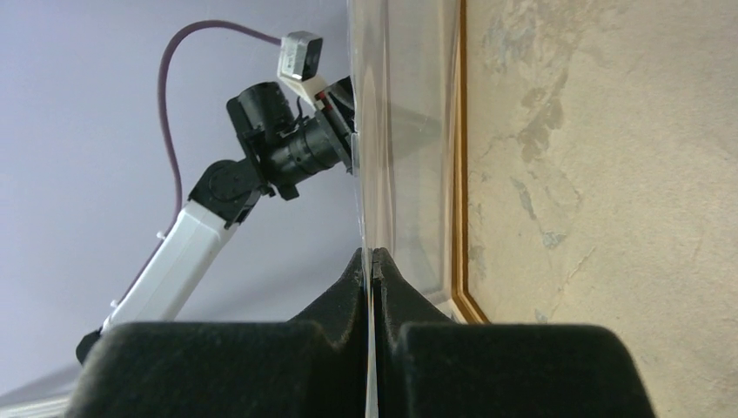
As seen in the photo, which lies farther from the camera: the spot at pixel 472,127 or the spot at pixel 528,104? The spot at pixel 472,127.
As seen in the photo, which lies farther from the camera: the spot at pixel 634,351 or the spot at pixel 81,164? The spot at pixel 81,164.
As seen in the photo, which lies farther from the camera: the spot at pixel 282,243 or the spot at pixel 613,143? The spot at pixel 282,243.
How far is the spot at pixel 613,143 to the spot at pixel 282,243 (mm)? About 576 millimeters.
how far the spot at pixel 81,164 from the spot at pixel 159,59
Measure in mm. About 197 millimeters.
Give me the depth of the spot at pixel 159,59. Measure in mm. About 484 millimeters.
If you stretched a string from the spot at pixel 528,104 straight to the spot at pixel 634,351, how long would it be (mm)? About 164 millimeters.
